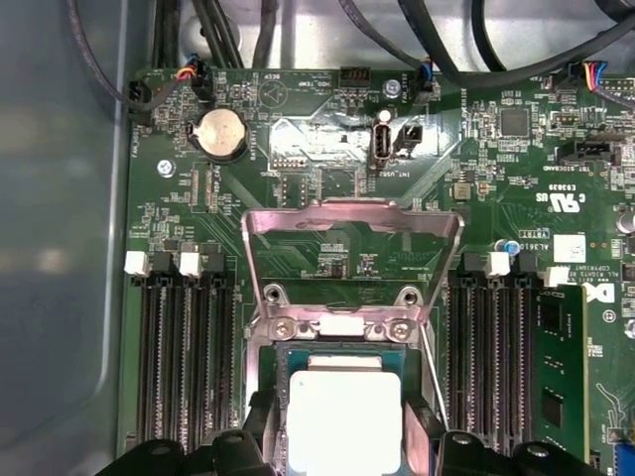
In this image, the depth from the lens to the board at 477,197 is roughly 16.3cm.
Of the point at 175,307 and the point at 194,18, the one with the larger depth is the point at 194,18.
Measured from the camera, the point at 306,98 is 16.7cm away.
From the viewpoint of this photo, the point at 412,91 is 16.3cm away.
